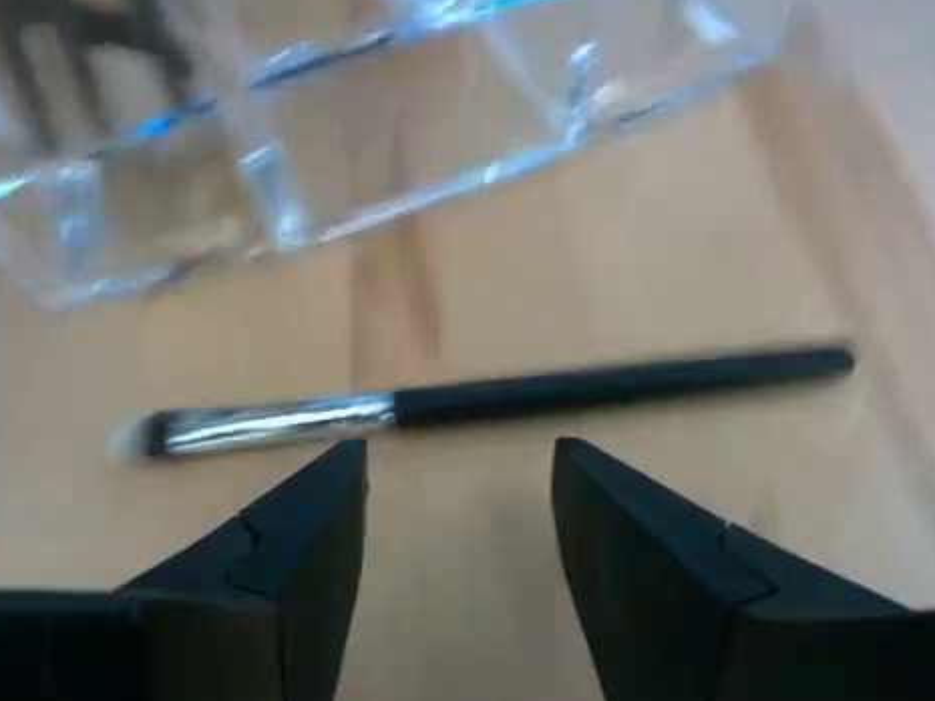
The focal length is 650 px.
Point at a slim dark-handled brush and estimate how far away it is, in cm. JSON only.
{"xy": [173, 432], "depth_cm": 13.7}
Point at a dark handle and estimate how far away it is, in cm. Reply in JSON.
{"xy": [656, 380], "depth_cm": 12.6}
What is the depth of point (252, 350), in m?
0.147
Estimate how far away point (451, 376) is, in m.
0.137
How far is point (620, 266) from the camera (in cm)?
14.5
